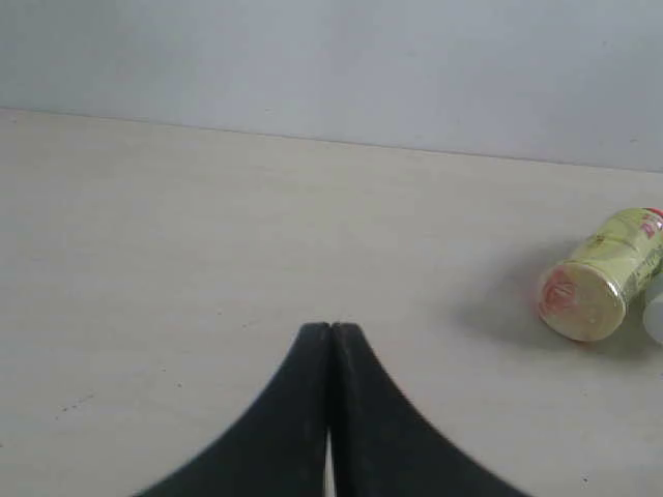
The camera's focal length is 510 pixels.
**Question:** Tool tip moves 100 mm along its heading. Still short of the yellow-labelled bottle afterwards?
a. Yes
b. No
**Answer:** a. Yes

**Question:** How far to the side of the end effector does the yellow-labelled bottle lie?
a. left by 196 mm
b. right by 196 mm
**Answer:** b. right by 196 mm

